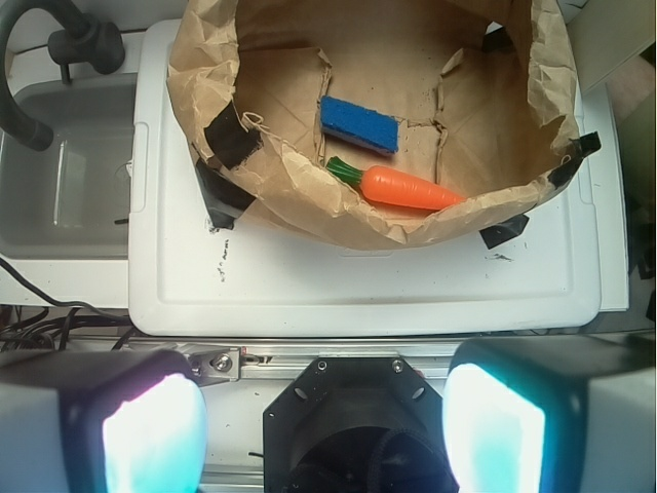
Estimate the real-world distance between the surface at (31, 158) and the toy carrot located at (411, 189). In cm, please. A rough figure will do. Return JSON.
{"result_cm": 40}

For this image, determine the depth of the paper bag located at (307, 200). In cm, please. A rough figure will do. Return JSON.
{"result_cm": 17}

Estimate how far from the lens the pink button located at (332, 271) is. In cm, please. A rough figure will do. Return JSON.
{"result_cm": null}

